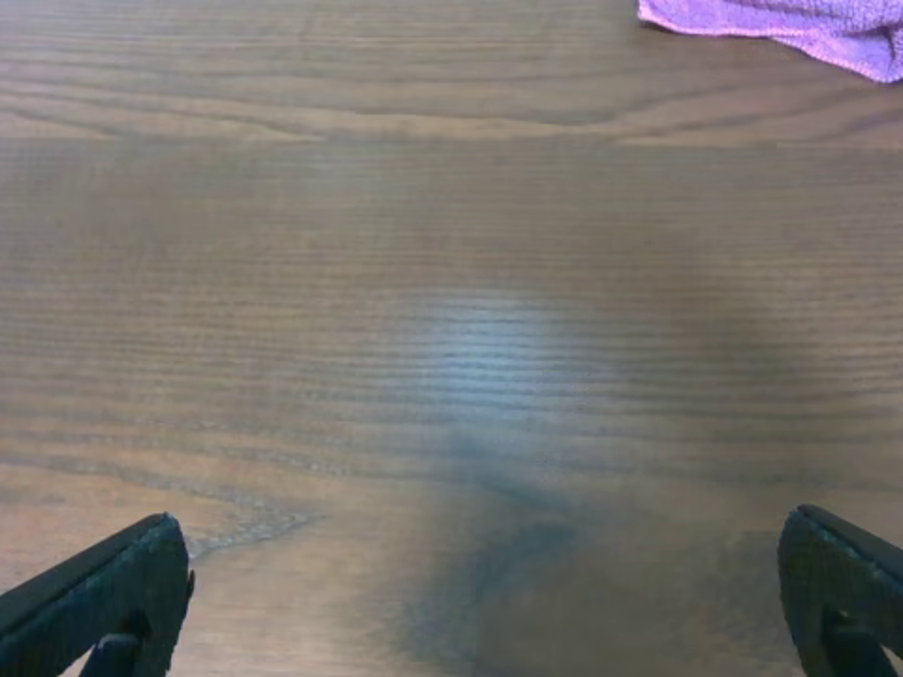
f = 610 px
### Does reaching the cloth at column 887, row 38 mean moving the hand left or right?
Right

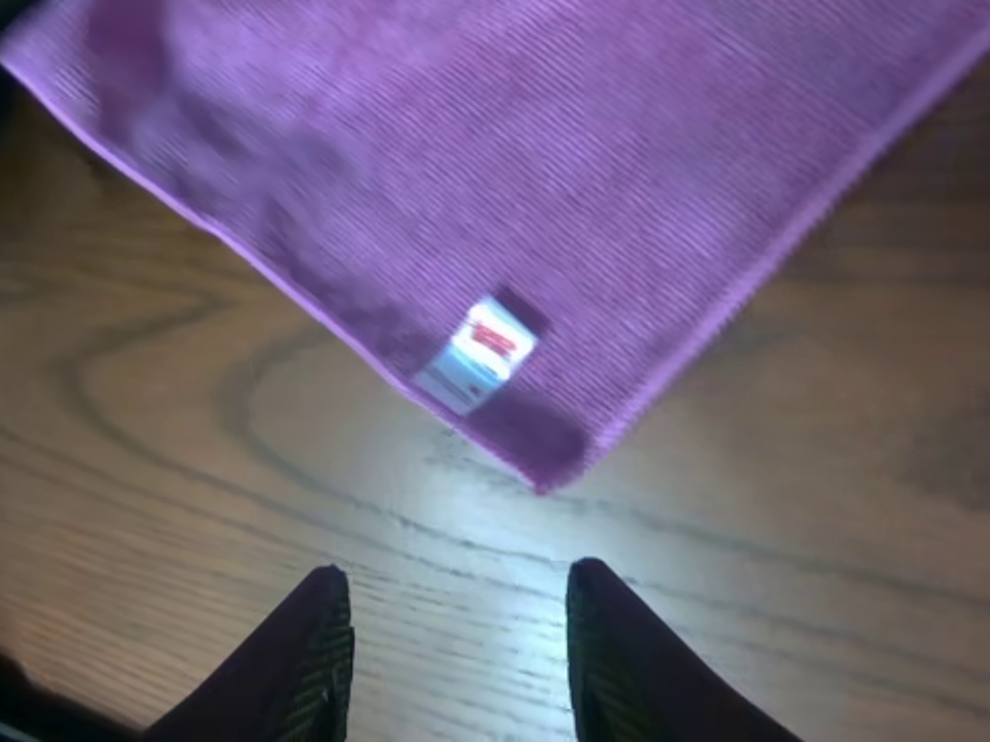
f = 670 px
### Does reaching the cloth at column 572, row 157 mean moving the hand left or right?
Right

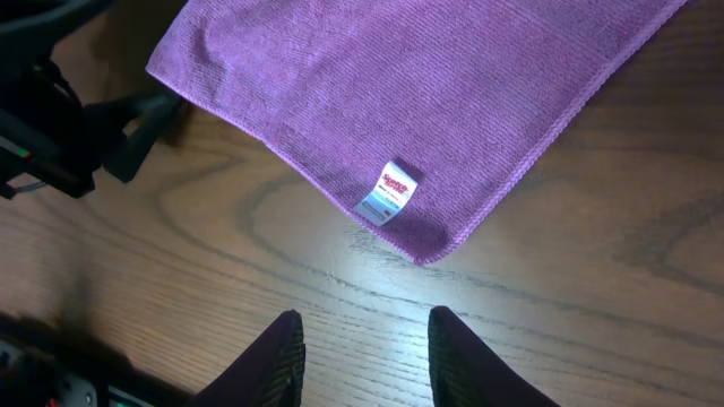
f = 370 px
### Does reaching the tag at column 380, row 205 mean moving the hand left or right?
Right

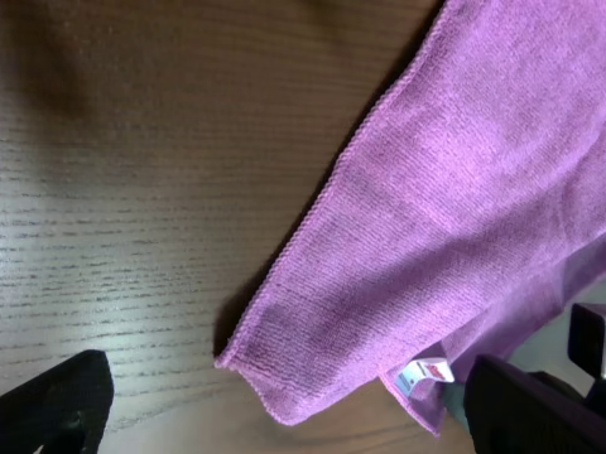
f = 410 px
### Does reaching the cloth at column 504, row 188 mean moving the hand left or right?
Right

